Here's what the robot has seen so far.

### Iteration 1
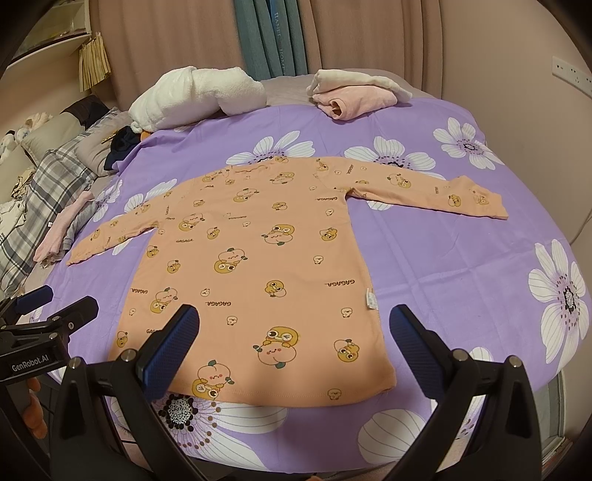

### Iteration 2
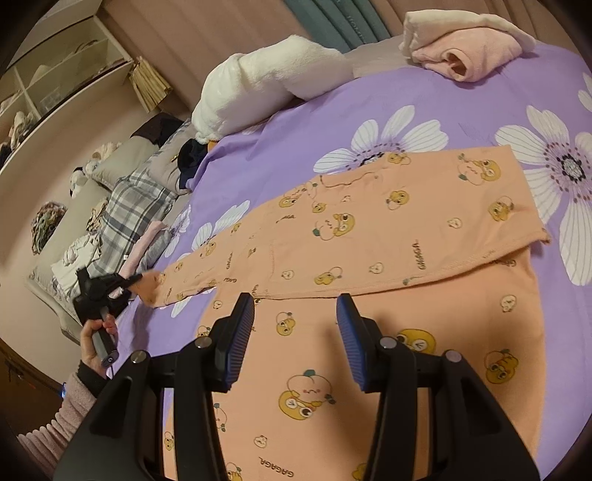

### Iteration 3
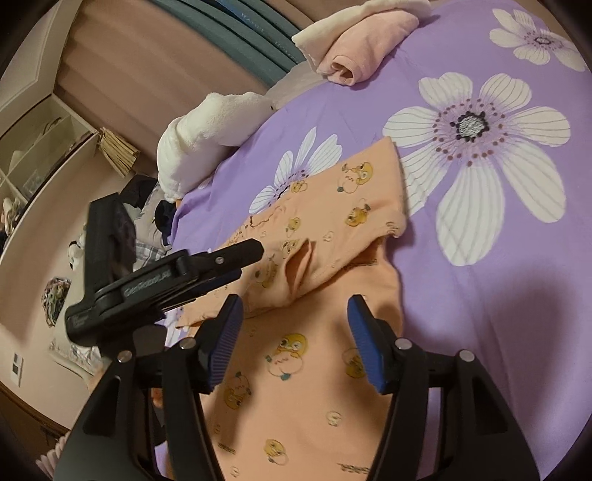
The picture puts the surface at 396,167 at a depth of 8 in.
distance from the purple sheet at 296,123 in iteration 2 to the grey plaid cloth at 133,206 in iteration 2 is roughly 31 in
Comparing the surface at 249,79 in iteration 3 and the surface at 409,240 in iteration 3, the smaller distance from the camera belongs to the surface at 409,240 in iteration 3.
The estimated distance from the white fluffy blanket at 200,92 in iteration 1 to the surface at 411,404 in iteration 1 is 31 in.
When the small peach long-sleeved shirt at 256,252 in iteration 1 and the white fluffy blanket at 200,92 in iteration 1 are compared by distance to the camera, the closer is the small peach long-sleeved shirt.
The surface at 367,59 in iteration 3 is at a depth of 10 in.
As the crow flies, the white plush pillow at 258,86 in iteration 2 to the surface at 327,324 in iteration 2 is 19 in.
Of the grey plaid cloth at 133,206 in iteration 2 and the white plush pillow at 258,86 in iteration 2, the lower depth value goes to the white plush pillow.
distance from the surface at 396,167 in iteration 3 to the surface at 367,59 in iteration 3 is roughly 9 in
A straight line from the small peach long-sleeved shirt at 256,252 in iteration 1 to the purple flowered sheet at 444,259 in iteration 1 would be 10 in long.
